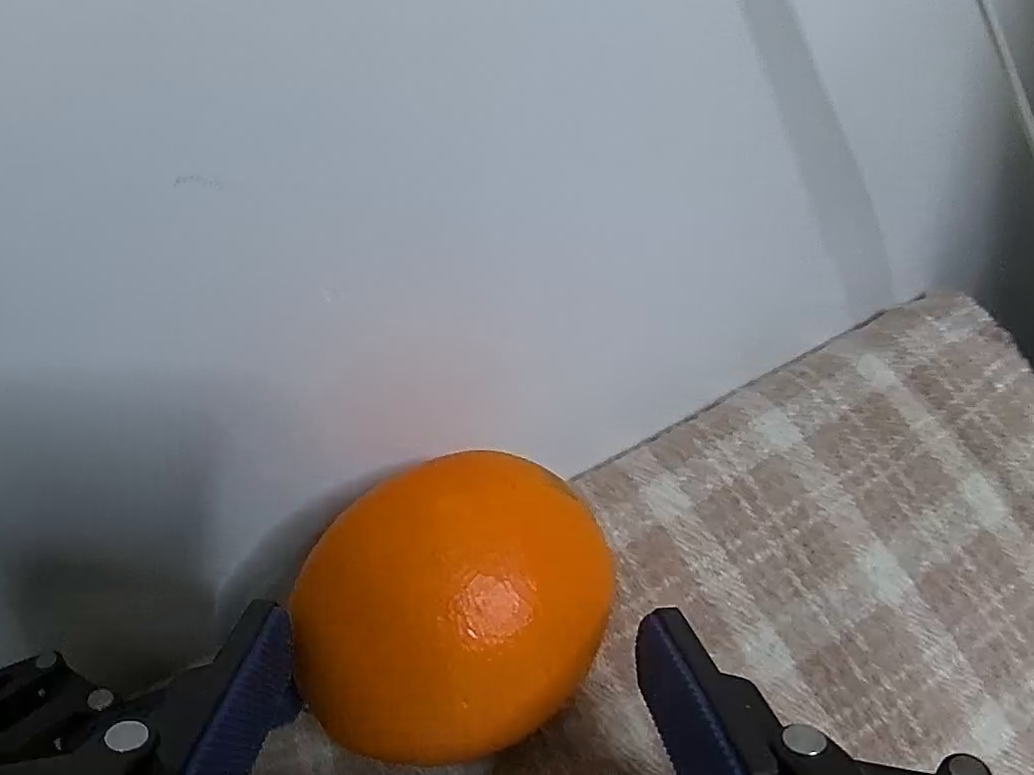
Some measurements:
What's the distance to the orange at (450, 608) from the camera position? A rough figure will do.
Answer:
The orange at (450, 608) sits about 10 centimetres away.
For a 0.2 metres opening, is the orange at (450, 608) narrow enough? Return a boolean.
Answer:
True
